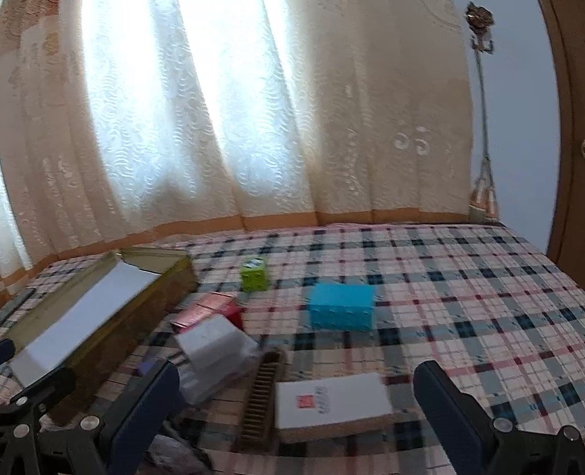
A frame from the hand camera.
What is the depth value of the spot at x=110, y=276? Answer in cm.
42.3 cm
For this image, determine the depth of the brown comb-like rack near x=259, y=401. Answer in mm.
186 mm
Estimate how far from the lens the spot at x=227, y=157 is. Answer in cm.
50.5 cm
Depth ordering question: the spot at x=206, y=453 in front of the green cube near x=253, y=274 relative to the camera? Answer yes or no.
Yes
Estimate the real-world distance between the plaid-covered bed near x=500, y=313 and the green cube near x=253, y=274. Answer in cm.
30.2 cm
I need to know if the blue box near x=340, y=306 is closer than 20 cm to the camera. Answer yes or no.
No
